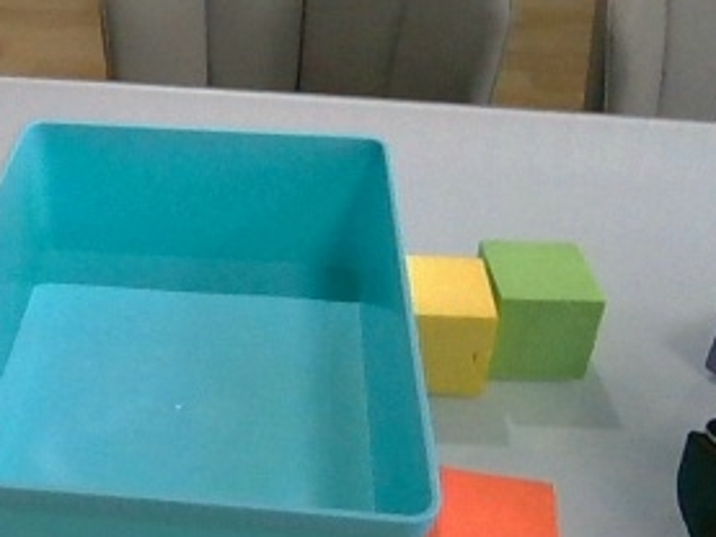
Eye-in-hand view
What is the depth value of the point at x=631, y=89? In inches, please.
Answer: 42.5 inches
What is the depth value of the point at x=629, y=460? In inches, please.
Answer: 23.5 inches
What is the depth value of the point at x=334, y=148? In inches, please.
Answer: 25.8 inches
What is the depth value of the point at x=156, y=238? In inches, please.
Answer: 27.1 inches
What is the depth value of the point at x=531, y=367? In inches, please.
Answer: 25.0 inches
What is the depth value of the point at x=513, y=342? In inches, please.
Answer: 24.5 inches
